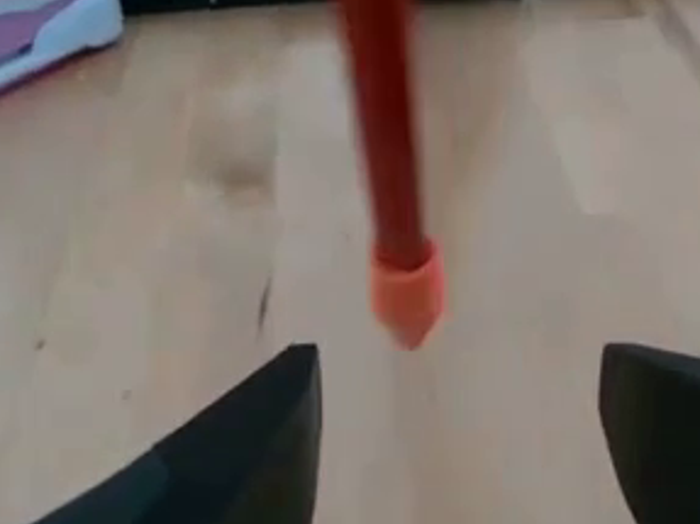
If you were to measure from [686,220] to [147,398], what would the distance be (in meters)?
0.240

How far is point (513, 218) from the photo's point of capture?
0.361 m

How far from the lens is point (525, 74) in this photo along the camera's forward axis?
1.482ft

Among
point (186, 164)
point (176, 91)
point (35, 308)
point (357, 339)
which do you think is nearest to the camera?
point (357, 339)

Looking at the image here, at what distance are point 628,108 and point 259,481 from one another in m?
0.394

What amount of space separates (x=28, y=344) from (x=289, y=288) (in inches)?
4.11

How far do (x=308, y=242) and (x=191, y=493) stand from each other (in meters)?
0.294

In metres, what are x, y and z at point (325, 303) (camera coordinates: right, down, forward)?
(-0.009, 0.017, 0.330)

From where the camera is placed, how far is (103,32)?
0.500 m

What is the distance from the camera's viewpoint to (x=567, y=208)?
0.362 metres

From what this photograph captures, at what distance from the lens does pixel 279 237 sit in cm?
36.3

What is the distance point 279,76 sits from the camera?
0.467m

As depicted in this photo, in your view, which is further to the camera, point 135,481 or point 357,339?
point 357,339

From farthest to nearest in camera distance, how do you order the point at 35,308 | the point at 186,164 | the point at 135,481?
the point at 186,164
the point at 35,308
the point at 135,481

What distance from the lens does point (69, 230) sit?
37.7cm

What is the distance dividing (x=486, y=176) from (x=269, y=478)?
0.323 meters

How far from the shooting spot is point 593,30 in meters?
0.484

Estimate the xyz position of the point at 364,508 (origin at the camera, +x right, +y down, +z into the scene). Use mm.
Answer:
(5, 79, 261)

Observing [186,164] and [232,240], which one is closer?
[232,240]

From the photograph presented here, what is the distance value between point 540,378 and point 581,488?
46 millimetres

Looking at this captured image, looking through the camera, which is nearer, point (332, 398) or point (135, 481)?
point (135, 481)

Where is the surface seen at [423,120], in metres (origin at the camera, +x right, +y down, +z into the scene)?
(0.040, -0.075, 0.424)

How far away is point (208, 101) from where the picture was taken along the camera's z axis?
454 mm
